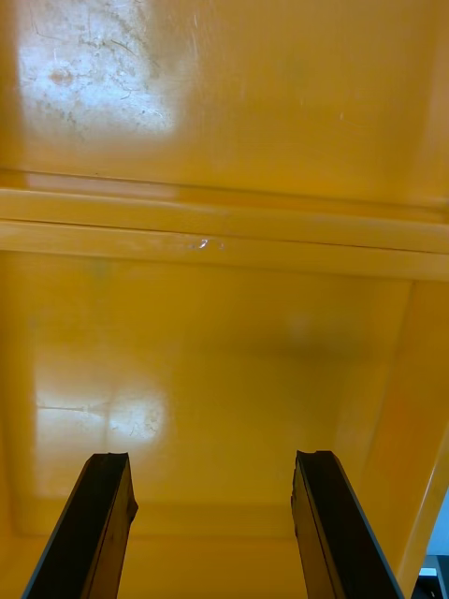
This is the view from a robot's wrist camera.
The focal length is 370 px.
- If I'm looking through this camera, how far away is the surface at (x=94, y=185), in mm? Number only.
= 225
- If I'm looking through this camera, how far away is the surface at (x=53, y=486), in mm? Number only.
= 304
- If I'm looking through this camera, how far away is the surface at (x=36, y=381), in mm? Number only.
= 274
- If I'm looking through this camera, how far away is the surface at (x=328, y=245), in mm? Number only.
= 190
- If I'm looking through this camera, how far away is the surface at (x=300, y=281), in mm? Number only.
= 259
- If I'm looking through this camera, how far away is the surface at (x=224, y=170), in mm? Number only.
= 235
